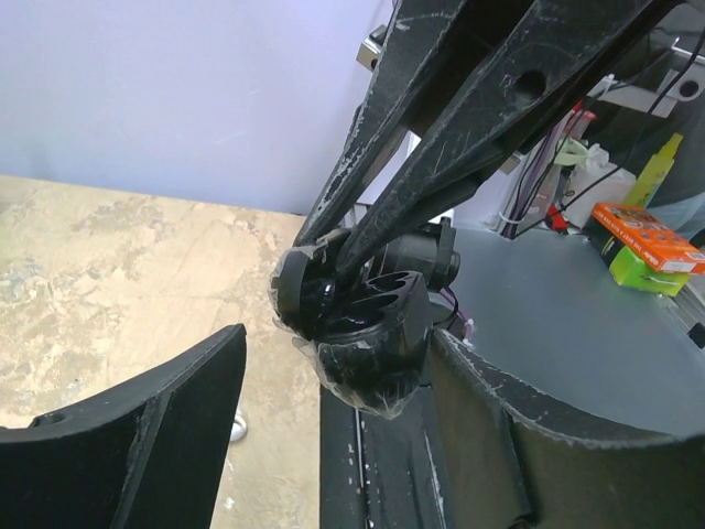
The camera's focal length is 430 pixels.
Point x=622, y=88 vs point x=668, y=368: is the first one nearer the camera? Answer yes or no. no
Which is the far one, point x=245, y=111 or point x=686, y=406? point x=245, y=111
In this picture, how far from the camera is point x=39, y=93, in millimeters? 617
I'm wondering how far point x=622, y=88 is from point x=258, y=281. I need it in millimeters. 626
